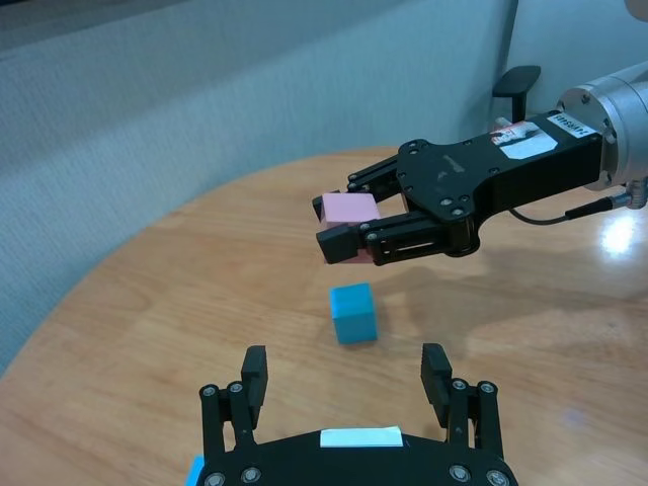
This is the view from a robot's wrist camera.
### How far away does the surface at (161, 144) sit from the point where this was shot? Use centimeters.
Its depth is about 46.5 centimeters.

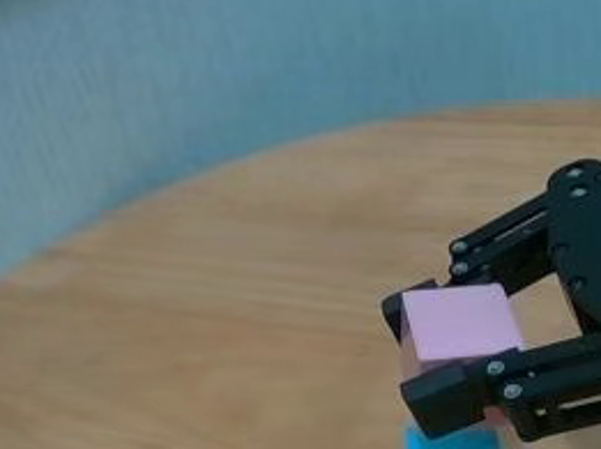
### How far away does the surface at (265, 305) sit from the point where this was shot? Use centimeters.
Its depth is about 42.2 centimeters.

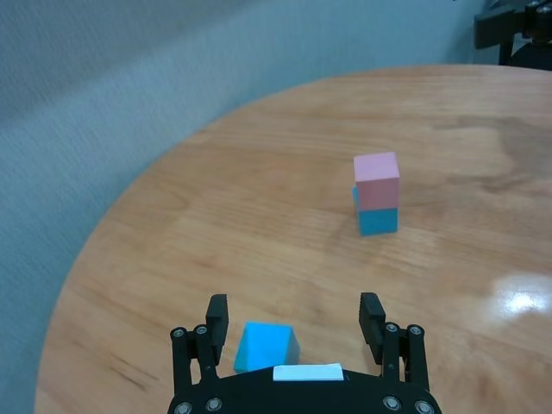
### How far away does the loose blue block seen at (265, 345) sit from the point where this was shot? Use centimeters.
Its depth is about 19.8 centimeters.

